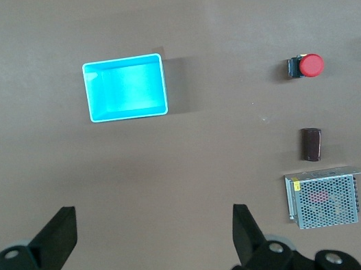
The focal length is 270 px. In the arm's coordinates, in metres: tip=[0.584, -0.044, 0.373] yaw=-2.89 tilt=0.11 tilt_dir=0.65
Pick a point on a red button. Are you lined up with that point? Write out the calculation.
Red button: at (310, 67)
Spot straight below the gripper: (186, 117)
Error right in the picture ≈ 0.212 m
Error up in the picture ≈ 0.095 m
Picture right, in the arm's axes = (cos(yaw), sin(yaw)) = (cos(-2.89), sin(-2.89)) = (-0.969, -0.249)
Picture up, in the arm's axes = (-sin(yaw), cos(yaw)) = (0.249, -0.969)
Move = error right × picture right + error up × picture up = 0.212 × (-0.969, -0.249) + 0.095 × (0.249, -0.969) = (-0.182, -0.145) m
New position = tip + move = (0.584, -0.044) + (-0.182, -0.145) = (0.402, -0.189) m
Distance to move = √((-0.182)² + (-0.145)²) = 0.233 m
Lined up (within 0.02 m)? 0.233 ≥ 0.02, so no
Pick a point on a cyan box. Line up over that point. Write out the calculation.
Cyan box: at (126, 88)
Spot straight below the gripper: (186, 117)
Error right in the picture ≈ -0.124 m
Error up in the picture ≈ 0.061 m
Picture right, in the arm's axes = (cos(yaw), sin(yaw)) = (cos(-2.89), sin(-2.89)) = (-0.969, -0.249)
Picture up, in the arm's axes = (-sin(yaw), cos(yaw)) = (0.249, -0.969)
Move = error right × picture right + error up × picture up = -0.124 × (-0.969, -0.249) + 0.061 × (0.249, -0.969) = (0.135, -0.028) m
New position = tip + move = (0.584, -0.044) + (0.135, -0.028) = (0.719, -0.072) m
Distance to move = √(0.135² + (-0.028)²) = 0.138 m
Lined up already (within 0.02 m)? 0.138 ≥ 0.02, so no
